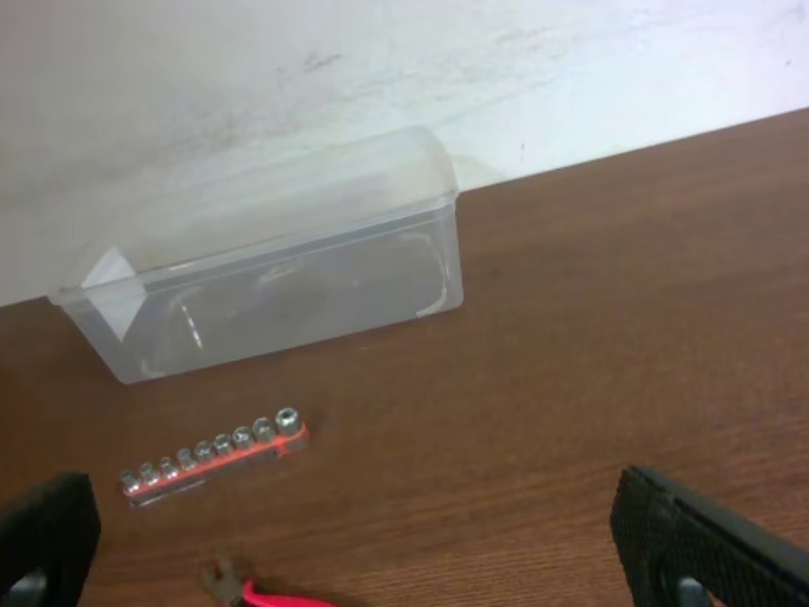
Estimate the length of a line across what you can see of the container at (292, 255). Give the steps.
Real span ≈ 30.3 cm
Edges: (64, 311), (453, 213)
Span in the image = √((453 - 64)² + (311 - 213)²) = 401 px
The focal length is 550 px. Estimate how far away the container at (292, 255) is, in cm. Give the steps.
Distance = focal length · real span / span in the image = 550 · 30.3 / 401 = 41.6 cm
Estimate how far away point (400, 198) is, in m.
0.621
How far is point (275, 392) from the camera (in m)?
0.405
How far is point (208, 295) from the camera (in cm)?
41.2
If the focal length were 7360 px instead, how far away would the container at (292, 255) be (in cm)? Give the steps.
Distance = focal length · real span / span in the image = 7360 · 30.3 / 401 = 556.1 cm
